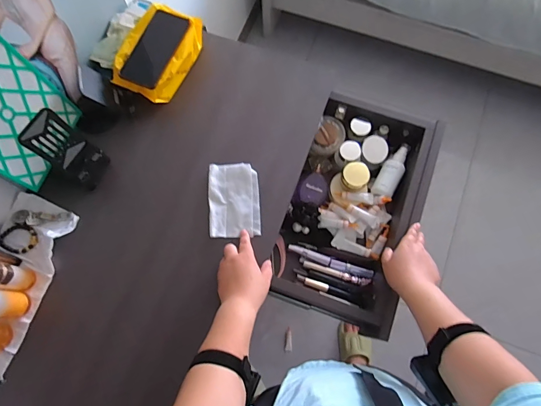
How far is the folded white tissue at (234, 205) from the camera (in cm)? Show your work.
Endpoints: (235, 163), (235, 238)
Actual size ≈ 13.7 cm
Apparent size = 238 - 163 = 75 px
Focal length ≈ 360 px
Distance = focal length · actual size / apparent size = 360 · 13.7 / 75 = 65.8 cm
